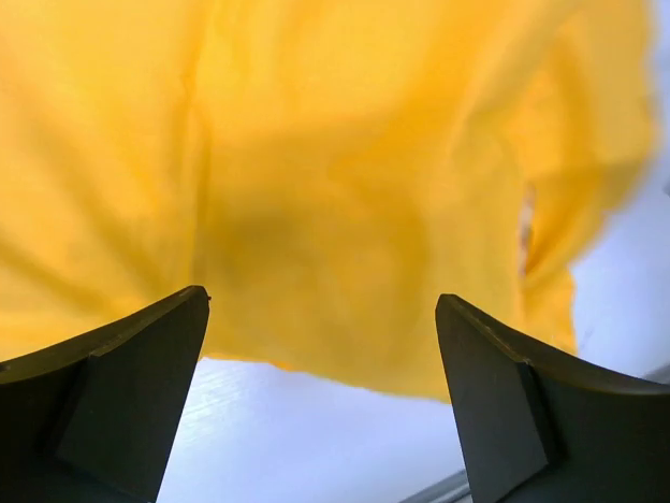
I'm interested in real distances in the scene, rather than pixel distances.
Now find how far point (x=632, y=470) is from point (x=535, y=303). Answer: 12.8 in
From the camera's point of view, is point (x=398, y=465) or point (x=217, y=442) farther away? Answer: point (x=398, y=465)
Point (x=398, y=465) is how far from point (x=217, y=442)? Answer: 6.2 in
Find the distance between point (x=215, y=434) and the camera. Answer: 12.0 in
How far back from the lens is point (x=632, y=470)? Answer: 2.2 in
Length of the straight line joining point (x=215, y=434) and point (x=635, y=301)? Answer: 17.0 in
